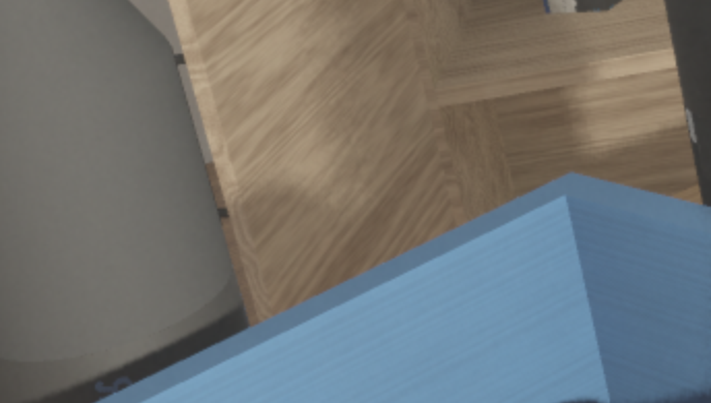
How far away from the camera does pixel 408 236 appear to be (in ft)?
6.179

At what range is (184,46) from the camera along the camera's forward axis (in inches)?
61.15

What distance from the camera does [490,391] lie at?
64.6 cm

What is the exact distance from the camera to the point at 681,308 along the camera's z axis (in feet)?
2.037
